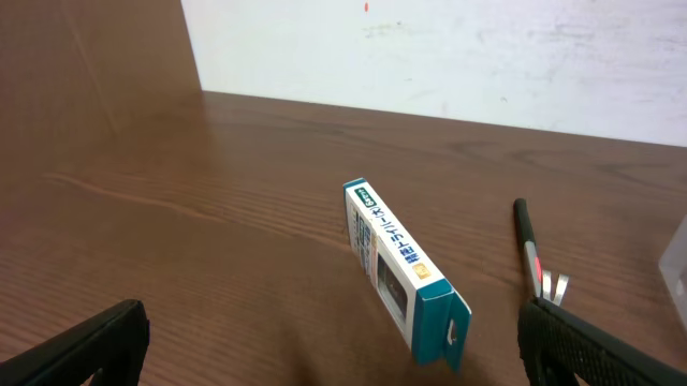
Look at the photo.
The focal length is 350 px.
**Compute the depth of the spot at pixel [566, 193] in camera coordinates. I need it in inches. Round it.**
about 16 in

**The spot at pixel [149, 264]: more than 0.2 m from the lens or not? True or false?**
true

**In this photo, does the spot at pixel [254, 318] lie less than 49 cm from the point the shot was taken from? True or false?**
true

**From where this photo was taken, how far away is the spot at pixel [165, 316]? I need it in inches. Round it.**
about 11 in

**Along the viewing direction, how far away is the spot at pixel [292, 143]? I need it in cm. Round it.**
about 53 cm

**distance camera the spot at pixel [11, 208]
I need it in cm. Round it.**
about 40 cm

